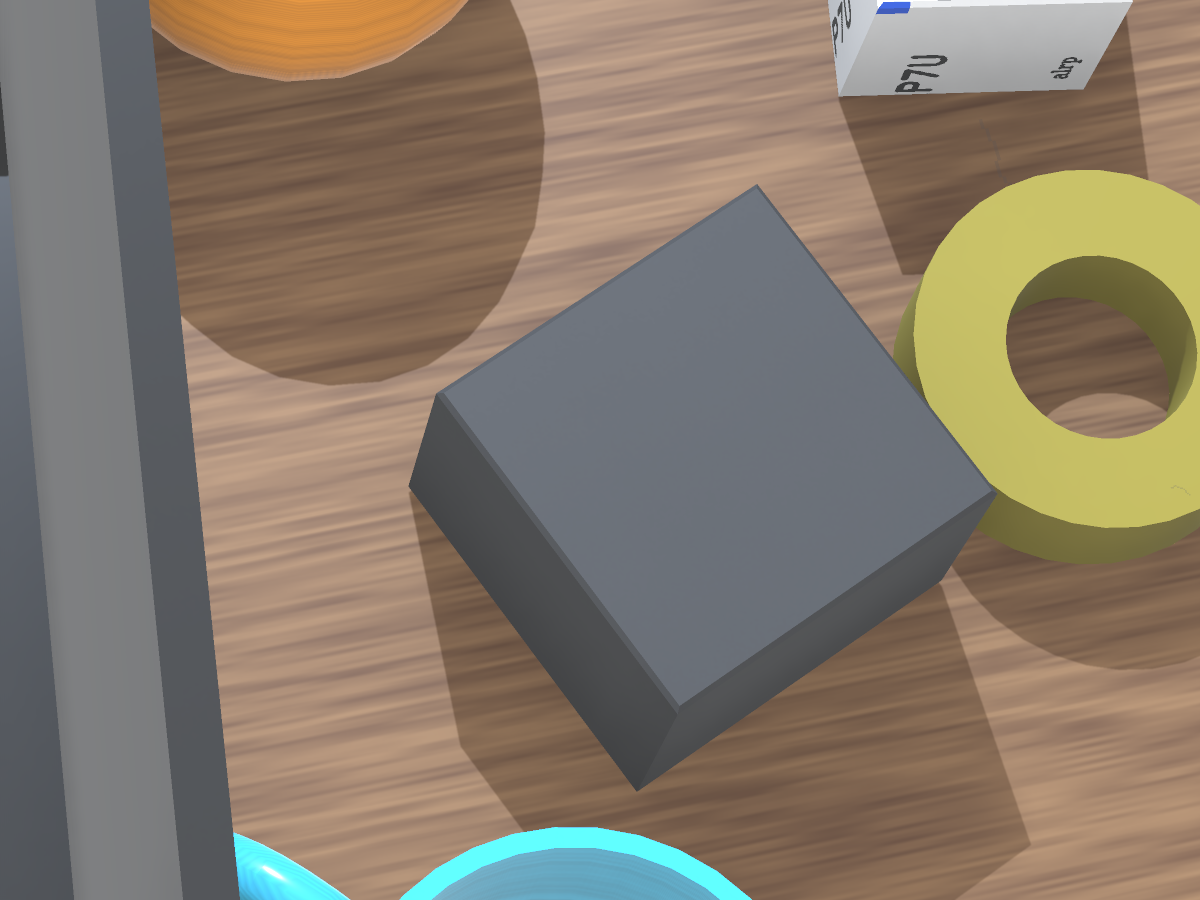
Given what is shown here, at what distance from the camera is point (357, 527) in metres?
0.796

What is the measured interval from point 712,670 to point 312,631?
76 millimetres

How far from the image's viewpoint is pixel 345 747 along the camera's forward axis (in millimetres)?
784

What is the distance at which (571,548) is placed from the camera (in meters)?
0.751

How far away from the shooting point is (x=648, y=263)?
769mm

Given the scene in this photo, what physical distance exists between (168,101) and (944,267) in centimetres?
13.2

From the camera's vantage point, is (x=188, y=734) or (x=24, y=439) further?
(x=24, y=439)

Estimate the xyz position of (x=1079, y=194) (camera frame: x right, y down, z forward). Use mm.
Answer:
(79, -42, 812)

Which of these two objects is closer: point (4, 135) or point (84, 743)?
point (84, 743)

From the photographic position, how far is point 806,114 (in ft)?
2.728

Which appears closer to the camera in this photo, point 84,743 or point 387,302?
point 84,743

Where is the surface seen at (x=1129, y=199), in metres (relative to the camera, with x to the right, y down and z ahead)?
(0.088, -0.041, 0.813)

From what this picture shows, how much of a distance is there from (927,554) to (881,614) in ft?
0.086

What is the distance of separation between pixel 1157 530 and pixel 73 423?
0.202 metres

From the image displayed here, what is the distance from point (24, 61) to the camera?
73.7cm

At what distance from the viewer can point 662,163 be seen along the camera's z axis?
0.825m

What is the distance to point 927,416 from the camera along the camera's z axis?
2.515 feet

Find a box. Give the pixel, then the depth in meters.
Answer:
(696,485), 0.758 meters
